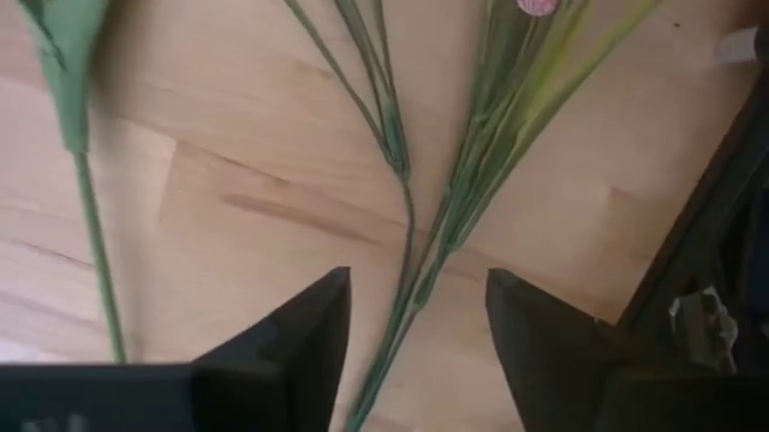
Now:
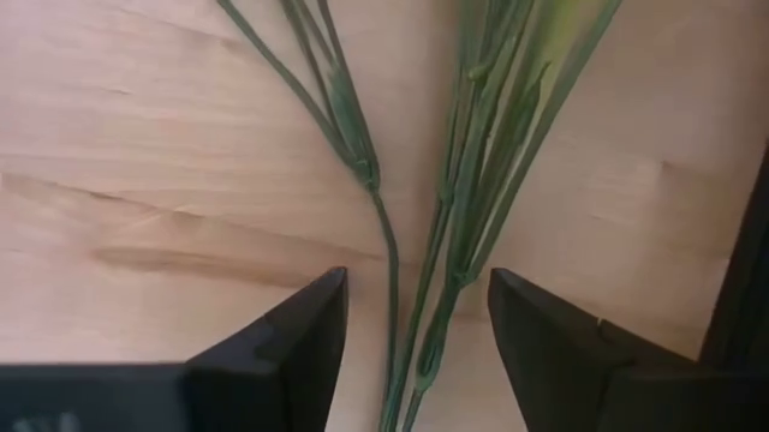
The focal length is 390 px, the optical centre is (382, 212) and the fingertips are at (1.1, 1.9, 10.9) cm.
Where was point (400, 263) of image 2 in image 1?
[415, 228]
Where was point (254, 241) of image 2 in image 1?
[319, 202]
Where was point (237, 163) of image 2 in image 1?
[316, 150]
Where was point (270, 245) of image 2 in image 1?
[330, 206]
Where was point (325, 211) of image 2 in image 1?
[369, 189]
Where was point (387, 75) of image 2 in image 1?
[425, 105]
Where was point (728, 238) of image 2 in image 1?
[653, 247]
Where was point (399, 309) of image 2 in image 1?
[410, 259]
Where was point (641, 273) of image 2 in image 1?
[582, 260]
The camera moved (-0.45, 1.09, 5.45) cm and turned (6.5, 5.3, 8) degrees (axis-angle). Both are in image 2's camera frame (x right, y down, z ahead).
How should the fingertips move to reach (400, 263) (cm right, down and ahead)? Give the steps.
In image 1: (415, 228)
Lens distortion: small
Corrected for the turn = (415, 228) rotated by (-6.5, -5.3, -8) degrees = (384, 270)
Parallax in x = 384 - 400 = -16 px
Pixels from centre = 384 - 382 = 2 px
Depth = (focal length × move right - pixels from centre × move ahead) / parallax = (390 × (-0.45) - 2 × 5.45) / (-16) = (-175.5 - 10.9) / (-16) = -186.4 / (-16) = 11.7 cm
Right of the camera = (x - centre x) × depth / focal length = (400 - 382) × 11.7 / 390 = 0.5 cm
Down from the camera = (y - centre y) × depth / focal length = (263 - 212) × 11.7 / 390 = 1.5 cm
From the fingertips = (right, down, depth) - fingertips = (0.5, 1.5, 11.7) - (1.1, 1.9, 10.9) = (-0.6, -0.4, 0.8) cm
Between the fingers? maybe
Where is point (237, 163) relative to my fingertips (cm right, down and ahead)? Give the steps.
In image 1: (316, 150)
Lens distortion: small
Corrected for the turn = (316, 150) rotated by (-6.5, -5.3, -8) degrees = (274, 206)
Parallax in y = 206 - 163 = 43 px
Pixels from centre = 206 - 212 = -6 px
Depth = (focal length × move down - pixels from centre × move ahead) / parallax = (390 × 1.09 - (-6) × 5.45) / 43 = (425.1 - (-32.7)) / 43 = 457.8 / 43 = 10.6 cm
Right of the camera = (x - centre x) × depth / focal length = (237 - 382) × 10.6 / 390 = -3.9 cm
Down from the camera = (y - centre y) × depth / focal length = (163 - 212) × 10.6 / 390 = -1.3 cm
From the fingertips = (right, down, depth) - fingertips = (-3.9, -1.3, 10.6) - (1.1, 1.9, 10.9) = (-5.0, -3.2, -0.3) cm
Between the fingers? no
